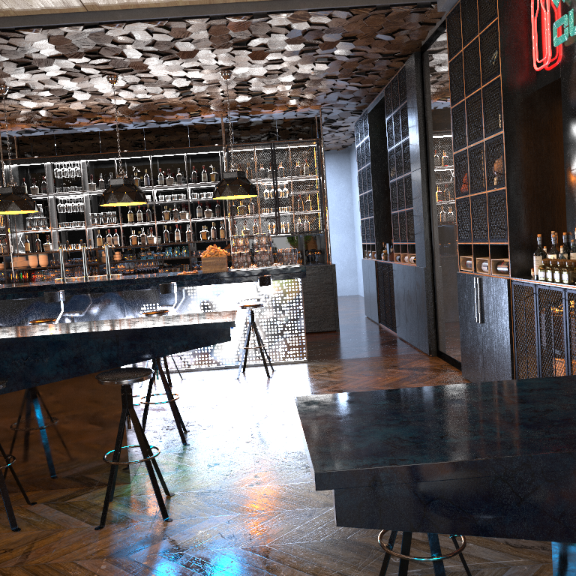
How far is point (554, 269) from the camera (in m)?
4.522
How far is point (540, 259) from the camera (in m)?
4.759
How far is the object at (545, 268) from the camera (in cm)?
469.8
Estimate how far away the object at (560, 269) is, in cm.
446.0
